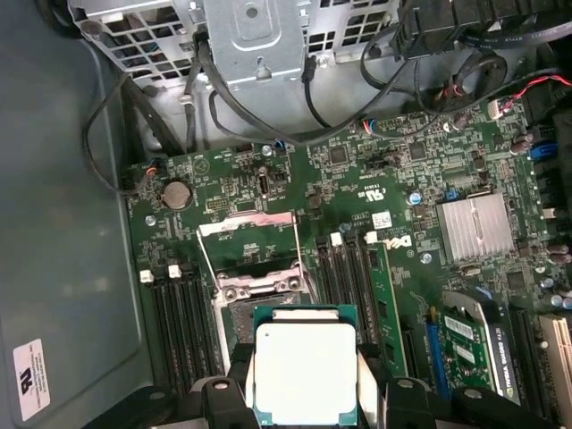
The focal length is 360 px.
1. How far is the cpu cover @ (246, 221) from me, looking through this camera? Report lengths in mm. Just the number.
261
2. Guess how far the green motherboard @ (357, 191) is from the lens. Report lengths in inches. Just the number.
10.3
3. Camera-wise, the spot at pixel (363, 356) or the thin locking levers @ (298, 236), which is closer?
spot at pixel (363, 356)
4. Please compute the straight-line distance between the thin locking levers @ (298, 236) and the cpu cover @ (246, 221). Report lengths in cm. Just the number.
4.0
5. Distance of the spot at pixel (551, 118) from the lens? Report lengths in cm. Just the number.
25.0
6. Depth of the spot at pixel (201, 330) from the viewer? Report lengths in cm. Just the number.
25.7
